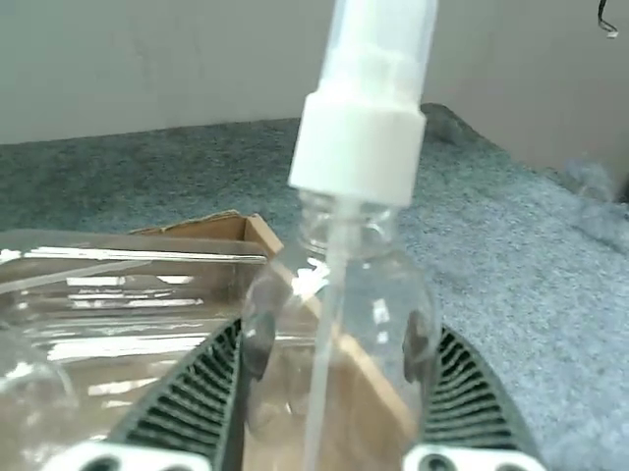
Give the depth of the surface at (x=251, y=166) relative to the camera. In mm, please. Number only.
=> 309
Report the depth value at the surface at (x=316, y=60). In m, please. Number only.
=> 0.370
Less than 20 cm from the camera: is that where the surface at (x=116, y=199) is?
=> No
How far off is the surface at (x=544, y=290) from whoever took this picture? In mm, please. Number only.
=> 243
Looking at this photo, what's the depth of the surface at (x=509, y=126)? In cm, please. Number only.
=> 55.0
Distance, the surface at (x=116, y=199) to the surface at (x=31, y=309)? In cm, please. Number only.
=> 14.1
